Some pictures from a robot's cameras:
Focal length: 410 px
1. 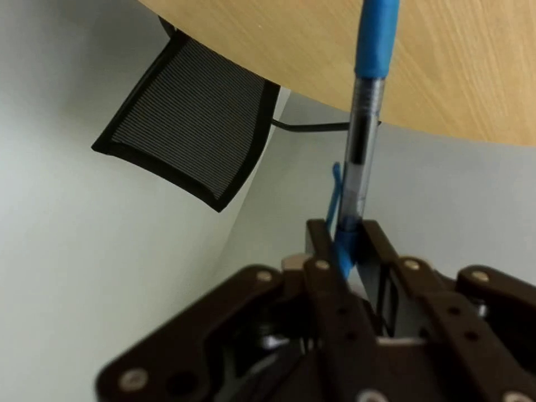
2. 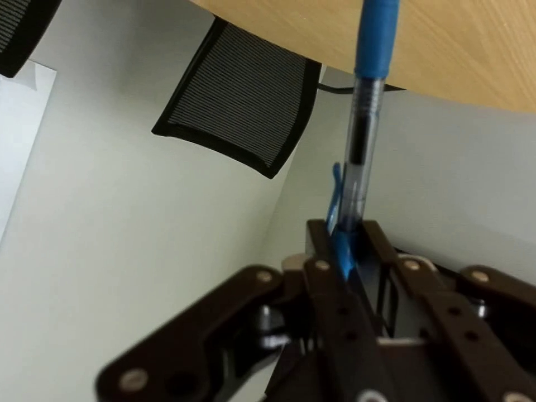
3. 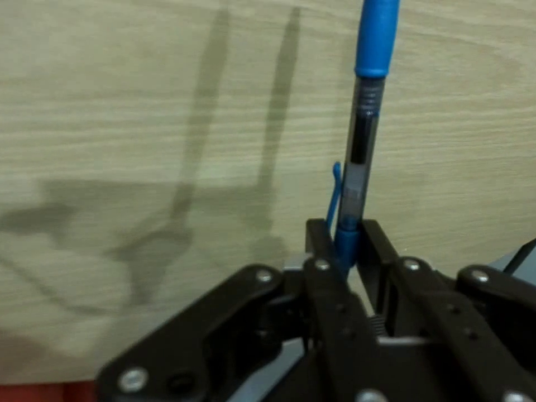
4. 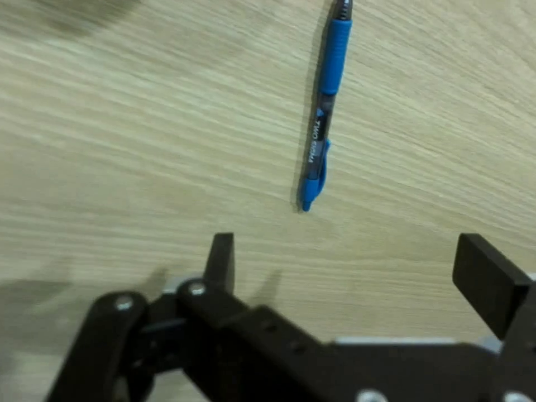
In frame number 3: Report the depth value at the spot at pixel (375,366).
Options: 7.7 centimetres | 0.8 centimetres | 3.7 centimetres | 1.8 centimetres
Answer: 7.7 centimetres
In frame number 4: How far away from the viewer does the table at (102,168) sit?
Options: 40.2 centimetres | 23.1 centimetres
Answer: 23.1 centimetres
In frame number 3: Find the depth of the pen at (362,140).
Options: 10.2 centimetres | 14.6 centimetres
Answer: 14.6 centimetres
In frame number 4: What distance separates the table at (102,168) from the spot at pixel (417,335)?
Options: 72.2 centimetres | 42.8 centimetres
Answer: 42.8 centimetres
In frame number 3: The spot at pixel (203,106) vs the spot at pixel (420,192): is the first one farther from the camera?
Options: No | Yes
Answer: No
